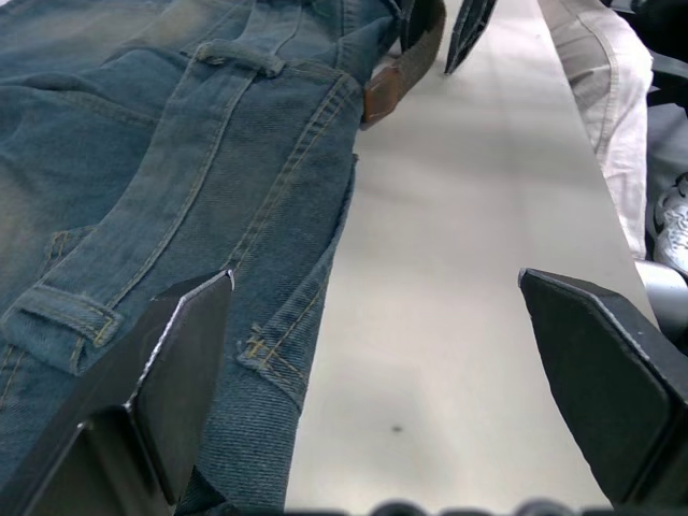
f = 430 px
camera range to the surface at x=643, y=110: 776mm.
estimated depth of the surface at x=414, y=453: 150mm.
the surface at x=192, y=248 depth value: 207mm.
real distance the surface at x=202, y=268 to the surface at x=643, y=110: 896mm.
the surface at x=202, y=268 depth from viewpoint: 198mm.
the surface at x=414, y=453 → the surface at x=192, y=248 length: 135mm.
the surface at x=602, y=342 distance from lens: 71mm.
depth to the surface at x=101, y=42: 338mm.
